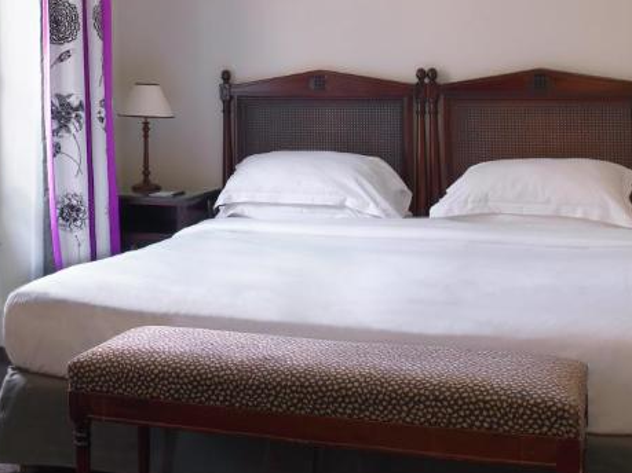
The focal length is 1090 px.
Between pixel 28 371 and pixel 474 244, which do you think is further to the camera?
pixel 474 244

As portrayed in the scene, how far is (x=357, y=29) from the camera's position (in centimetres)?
466

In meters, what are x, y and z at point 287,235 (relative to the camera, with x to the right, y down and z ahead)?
(-0.11, 0.00, 3.95)

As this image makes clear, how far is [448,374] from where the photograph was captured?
223 centimetres

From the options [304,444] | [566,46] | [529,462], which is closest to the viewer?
[529,462]

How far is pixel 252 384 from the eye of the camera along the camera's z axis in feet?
7.53

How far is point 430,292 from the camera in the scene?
2987mm

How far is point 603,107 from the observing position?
14.5 feet

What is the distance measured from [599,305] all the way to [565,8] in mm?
1977

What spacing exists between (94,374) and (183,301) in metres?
0.50

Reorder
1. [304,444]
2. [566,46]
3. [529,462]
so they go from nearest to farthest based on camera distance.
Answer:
1. [529,462]
2. [304,444]
3. [566,46]

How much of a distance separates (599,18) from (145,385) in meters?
2.81

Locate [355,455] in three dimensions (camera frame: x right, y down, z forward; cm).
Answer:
(9, 51, 267)

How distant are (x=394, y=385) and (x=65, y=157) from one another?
2.31 metres

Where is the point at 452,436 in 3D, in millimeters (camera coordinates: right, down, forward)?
(255, 379, 2190)

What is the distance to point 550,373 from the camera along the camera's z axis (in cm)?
227

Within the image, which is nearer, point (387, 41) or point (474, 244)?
point (474, 244)

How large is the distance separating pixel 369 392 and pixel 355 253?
138cm

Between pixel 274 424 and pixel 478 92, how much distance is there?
8.28 feet

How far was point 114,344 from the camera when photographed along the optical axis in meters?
2.50

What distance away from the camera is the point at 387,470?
2.67 metres

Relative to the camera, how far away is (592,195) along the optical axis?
406cm

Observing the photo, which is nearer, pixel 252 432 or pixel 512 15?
pixel 252 432
